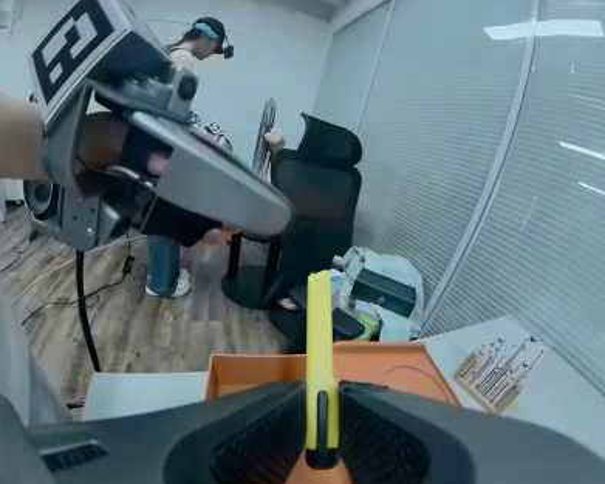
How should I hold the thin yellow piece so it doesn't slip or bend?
Grip it gently but firmly, keeping it upright.
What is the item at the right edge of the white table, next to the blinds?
It's a small wooden holder with several thin, rod-like pieces lined up in it.
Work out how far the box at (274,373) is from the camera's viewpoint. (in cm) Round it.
25 cm
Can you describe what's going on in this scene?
A hand-held gripper is holding a yellow strip-like object above a white table with an orange tray on it, while another gripper device with a black-and-white marker is held up at the left. In the background, a person in a cap stands on a wood-look floor near a black office chair. Large windows with closed blinds run along the right side.
